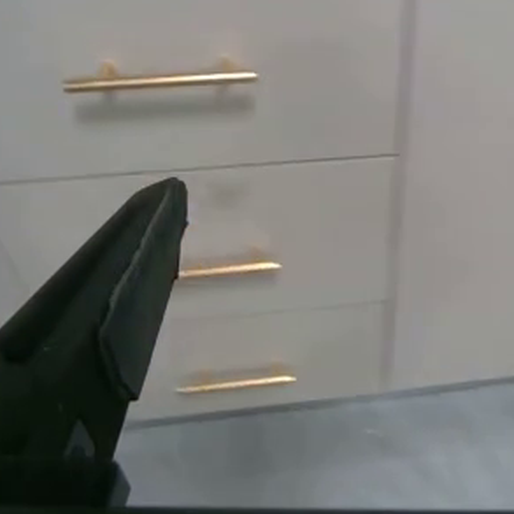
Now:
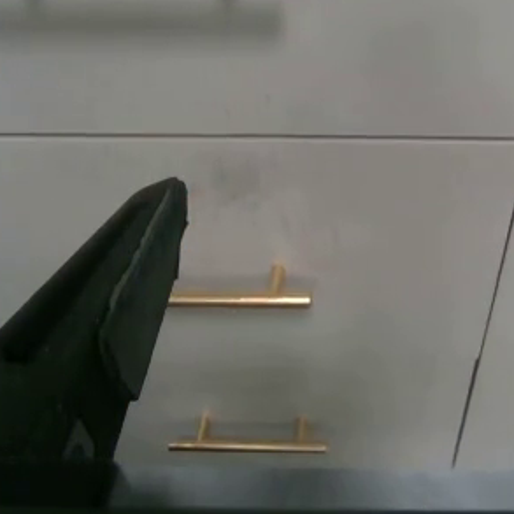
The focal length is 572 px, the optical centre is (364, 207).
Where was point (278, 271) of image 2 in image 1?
[254, 250]
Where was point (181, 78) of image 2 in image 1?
[194, 137]
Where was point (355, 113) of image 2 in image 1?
[292, 147]
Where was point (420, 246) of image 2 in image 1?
[338, 223]
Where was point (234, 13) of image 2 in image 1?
[223, 101]
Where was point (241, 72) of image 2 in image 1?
[227, 132]
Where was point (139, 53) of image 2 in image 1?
[171, 127]
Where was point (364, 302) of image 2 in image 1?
[307, 265]
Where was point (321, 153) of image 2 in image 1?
[275, 172]
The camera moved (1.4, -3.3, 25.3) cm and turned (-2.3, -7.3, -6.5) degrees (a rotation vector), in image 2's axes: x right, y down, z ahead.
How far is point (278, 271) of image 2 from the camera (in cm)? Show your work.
Same point in image 1: (254, 250)
Lens distortion: small
Without the rotation = (254, 250) rotated by (2.3, 7.3, 6.5) degrees = (325, 218)
Shift in y = 218 − 271 = -53 px
Pixels from centre = 218 − 207 = 11 px
Depth = (focal length × move down − pixels from centre × move ahead) / shift = (572 × (-3.3) − 11 × 25.3) / (-53) = (-1887.6 − 278.3) / (-53) = -2165.9 / (-53) = 40.9 cm
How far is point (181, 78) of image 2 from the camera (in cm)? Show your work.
Same point in image 1: (194, 137)
Lens distortion: small
Without the rotation = (194, 137) rotated by (2.3, 7.3, 6.5) degrees = (280, 102)
Shift in x = 280 − 181 = 99 px
Pixels from centre = 280 − 364 = -84 px
Depth = (focal length × move right − pixels from centre × move ahead) / shift = (572 × 1.4 − (-84) × 25.3) / 99 = (800.8 − (-2125.2)) / 99 = 2926 / 99 = 29.6 cm
